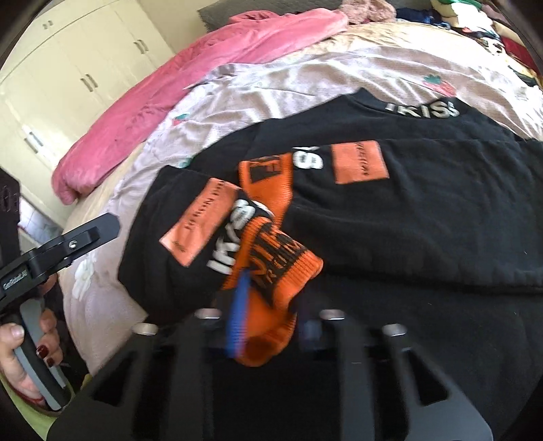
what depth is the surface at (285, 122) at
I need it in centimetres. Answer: About 21.5 centimetres from the camera.
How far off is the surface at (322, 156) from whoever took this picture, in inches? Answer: 6.4 inches or so.
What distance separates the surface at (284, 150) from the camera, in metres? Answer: Roughly 0.189 metres.
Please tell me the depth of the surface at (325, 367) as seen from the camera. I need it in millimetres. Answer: Estimated at 88 millimetres.
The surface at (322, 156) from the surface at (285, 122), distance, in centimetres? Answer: About 8.1 centimetres apart.
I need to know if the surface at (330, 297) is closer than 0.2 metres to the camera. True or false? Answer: true
